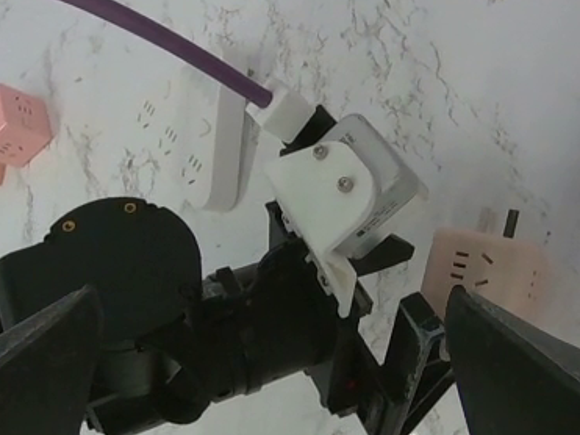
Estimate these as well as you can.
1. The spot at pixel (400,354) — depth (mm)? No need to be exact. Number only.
264
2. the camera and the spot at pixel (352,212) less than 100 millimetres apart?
No
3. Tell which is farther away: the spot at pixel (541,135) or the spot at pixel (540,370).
spot at pixel (541,135)
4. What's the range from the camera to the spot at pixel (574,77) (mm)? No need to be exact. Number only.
388
